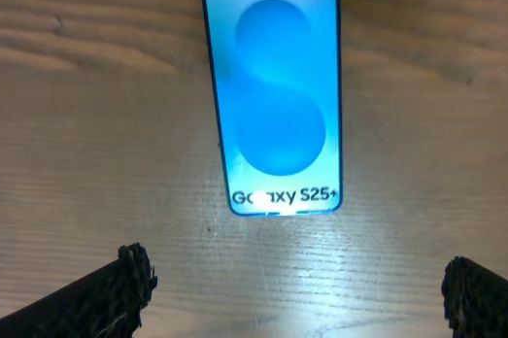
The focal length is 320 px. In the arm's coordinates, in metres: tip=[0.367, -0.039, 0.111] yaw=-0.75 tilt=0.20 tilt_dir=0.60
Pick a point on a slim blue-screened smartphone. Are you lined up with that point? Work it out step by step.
Slim blue-screened smartphone: at (272, 25)
Spot straight below the gripper: (289, 172)
Gap right in the image ≈ -0.010 m
Gap up in the image ≈ 0.087 m
Image right, in the arm's axes = (cos(yaw), sin(yaw)) = (cos(-0.75), sin(-0.75)) = (0.732, -0.682)
Image up, in the arm's axes = (-sin(yaw), cos(yaw)) = (0.682, 0.732)
Move = gap right × image right + gap up × image up = -0.010 × (0.732, -0.682) + 0.087 × (0.682, 0.732) = (0.052, 0.071) m
Target = tip + move = (0.367, -0.039) + (0.052, 0.071) = (0.419, 0.032) m
Distance to move = √(0.052² + 0.071²) = 0.088 m
Lined up (within 0.02 m)? 0.088 ≥ 0.02, so no
